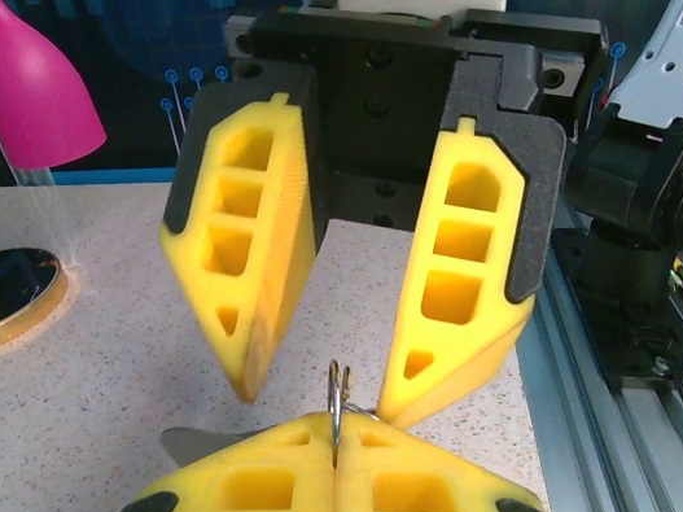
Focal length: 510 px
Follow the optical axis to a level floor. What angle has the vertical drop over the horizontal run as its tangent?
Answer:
33 deg
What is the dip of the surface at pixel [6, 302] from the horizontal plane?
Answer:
1 deg
